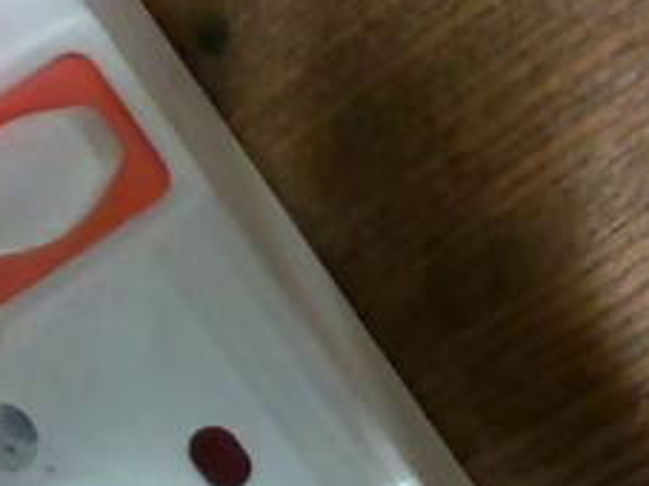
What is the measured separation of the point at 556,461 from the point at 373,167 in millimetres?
41

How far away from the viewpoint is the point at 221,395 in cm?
9.1

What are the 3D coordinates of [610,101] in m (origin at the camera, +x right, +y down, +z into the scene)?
(0.031, -0.015, 0.099)

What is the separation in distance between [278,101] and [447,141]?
0.76 inches

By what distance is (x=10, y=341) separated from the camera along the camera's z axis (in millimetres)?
91

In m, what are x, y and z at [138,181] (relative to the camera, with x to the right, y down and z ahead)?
(-0.018, -0.006, 0.090)

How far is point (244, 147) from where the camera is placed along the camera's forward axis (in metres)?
0.106

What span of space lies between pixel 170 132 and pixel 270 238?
0.015 m

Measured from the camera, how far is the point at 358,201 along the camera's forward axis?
10.6 cm

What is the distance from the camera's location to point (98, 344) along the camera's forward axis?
0.296ft

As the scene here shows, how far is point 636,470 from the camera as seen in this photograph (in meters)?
0.107

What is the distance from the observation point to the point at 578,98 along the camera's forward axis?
3.94 inches

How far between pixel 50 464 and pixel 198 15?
0.051m

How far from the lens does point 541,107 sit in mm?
101

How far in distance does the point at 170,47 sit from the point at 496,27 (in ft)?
0.117

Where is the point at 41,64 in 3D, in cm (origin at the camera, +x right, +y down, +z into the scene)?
(-2.6, -1.7, 8.8)

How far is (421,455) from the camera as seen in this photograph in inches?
3.87

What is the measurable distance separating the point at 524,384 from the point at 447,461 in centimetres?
1.3
